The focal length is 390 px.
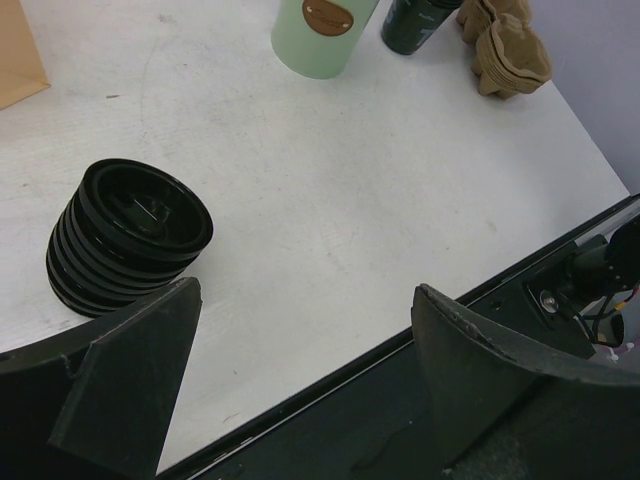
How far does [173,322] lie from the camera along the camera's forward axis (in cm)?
12.4

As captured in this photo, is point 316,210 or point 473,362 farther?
point 316,210

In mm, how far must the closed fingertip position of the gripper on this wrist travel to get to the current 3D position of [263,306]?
236

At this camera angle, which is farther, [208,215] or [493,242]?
[493,242]

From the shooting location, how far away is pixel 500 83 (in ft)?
1.879

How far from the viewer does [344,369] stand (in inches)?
15.04

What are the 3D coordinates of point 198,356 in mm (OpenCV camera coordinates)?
(-104, 98, 342)

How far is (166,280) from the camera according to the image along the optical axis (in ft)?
0.913

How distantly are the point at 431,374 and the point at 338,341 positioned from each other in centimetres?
27.4

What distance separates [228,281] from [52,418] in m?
0.308

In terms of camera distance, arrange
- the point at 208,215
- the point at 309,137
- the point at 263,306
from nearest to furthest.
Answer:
the point at 208,215 → the point at 263,306 → the point at 309,137

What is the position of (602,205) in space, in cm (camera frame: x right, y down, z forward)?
(45.3, -6.2, 61.9)

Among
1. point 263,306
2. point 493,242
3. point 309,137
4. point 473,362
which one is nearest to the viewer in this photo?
point 473,362

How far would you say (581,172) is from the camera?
24.86 inches

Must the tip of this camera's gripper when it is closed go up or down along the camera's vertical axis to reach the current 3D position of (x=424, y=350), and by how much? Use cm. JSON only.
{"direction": "down", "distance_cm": 1.8}

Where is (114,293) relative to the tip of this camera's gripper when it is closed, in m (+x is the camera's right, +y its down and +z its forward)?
(-0.135, 0.016, 0.119)

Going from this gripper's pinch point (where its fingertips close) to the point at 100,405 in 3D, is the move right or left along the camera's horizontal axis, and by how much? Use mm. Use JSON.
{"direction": "left", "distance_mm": 42}

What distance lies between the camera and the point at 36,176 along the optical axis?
0.347 meters

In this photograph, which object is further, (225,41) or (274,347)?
(225,41)

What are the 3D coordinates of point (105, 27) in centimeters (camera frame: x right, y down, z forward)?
(-23.2, -23.7, 42.4)

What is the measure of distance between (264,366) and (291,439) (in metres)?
0.067

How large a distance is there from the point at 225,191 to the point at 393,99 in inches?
11.05

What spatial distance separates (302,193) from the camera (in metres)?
0.436

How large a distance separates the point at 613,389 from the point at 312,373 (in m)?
0.342

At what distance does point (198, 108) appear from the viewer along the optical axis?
16.87 inches

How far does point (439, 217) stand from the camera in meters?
0.492

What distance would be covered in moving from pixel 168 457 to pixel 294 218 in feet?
0.805
